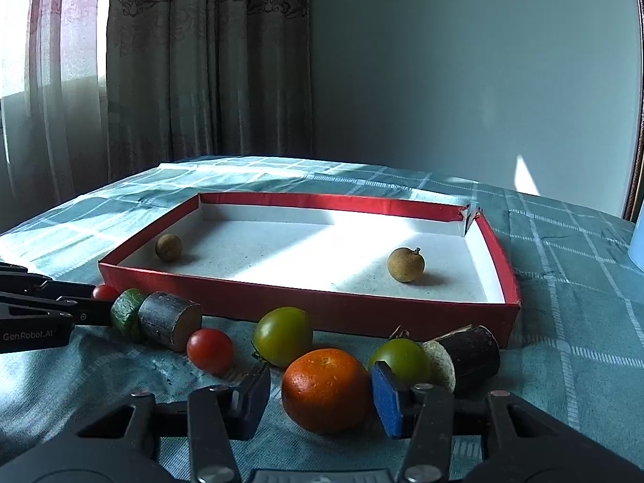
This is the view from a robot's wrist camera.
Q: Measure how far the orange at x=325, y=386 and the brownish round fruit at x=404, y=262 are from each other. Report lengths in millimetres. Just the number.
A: 155
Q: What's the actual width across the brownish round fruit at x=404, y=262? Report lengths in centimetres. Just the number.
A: 3
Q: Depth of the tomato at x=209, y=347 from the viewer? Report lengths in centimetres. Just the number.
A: 19
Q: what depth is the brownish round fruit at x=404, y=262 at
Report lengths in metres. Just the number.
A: 0.28
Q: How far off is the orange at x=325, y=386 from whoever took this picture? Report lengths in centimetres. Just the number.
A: 15
